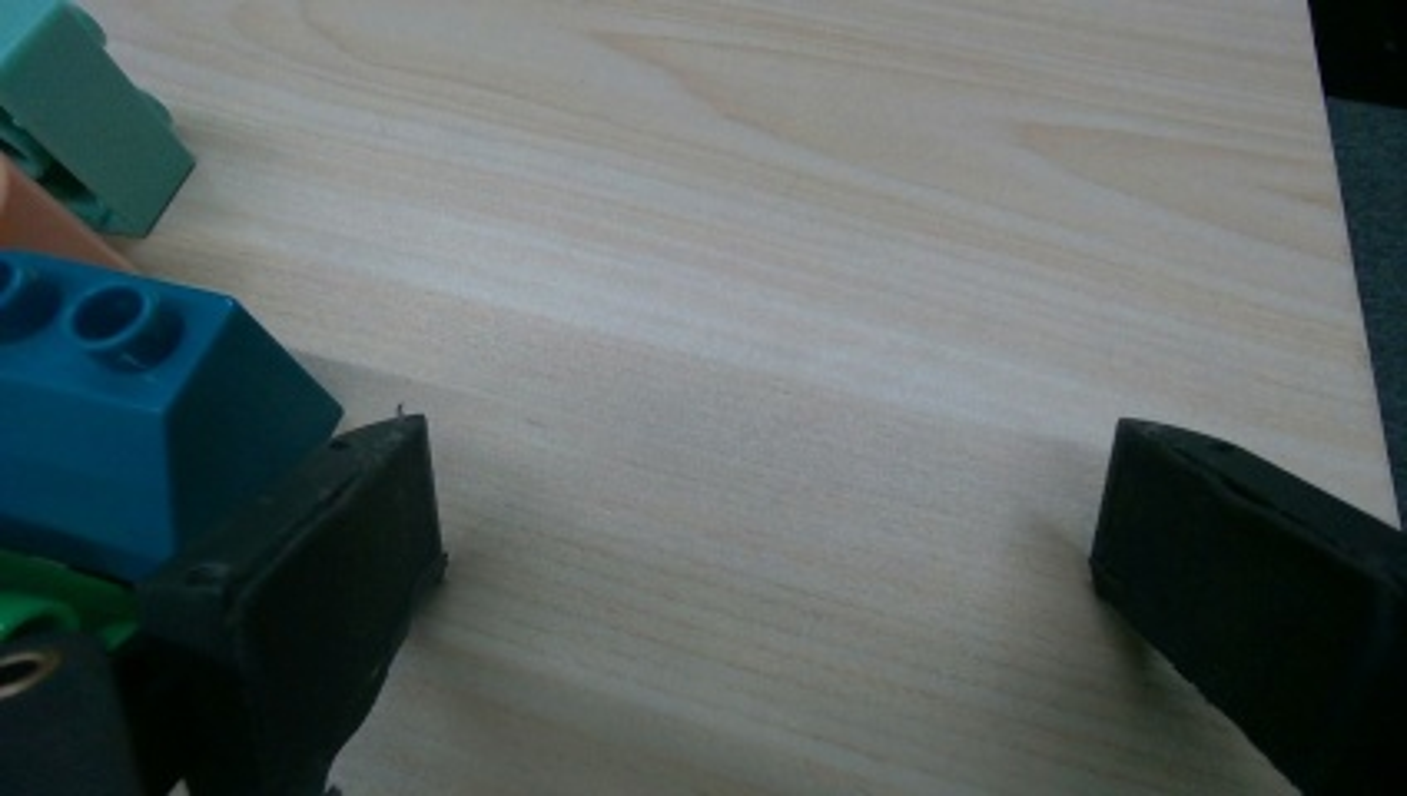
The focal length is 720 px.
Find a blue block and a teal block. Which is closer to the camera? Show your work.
Blue block: at (164, 412), depth: about 7.7 cm
Teal block: at (91, 140), depth: about 11.4 cm
Comparison: 7.7 < 11.4
Closer to the camera: blue block
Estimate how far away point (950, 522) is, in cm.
10.2
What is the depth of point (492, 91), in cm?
14.3
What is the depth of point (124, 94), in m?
0.118
